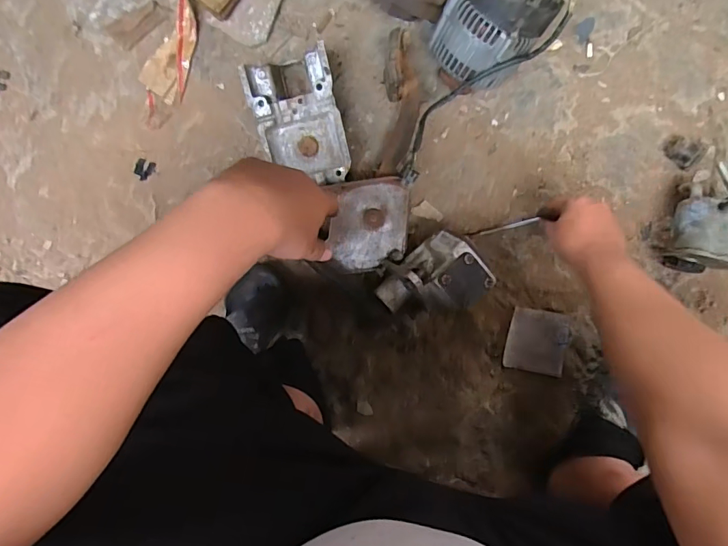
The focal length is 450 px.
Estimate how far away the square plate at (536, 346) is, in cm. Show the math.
Opposite edges: (543, 310), (530, 372)
True size ≈ 10.3 cm
Size in the image = √((543 - 530)² + (372 - 310)²) = 63 px
Distance = focal length × true size / size in the image = 450 × 10.3 / 63 = 73.6 cm
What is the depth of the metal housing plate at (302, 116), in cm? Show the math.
Opposite edges: (306, 52), (337, 182)
True size ≈ 21.1 cm
Size in the image = √((337 - 306)² + (182 - 52)²) = 134 px
Distance = focal length × true size / size in the image = 450 × 21.1 / 134 = 70.9 cm
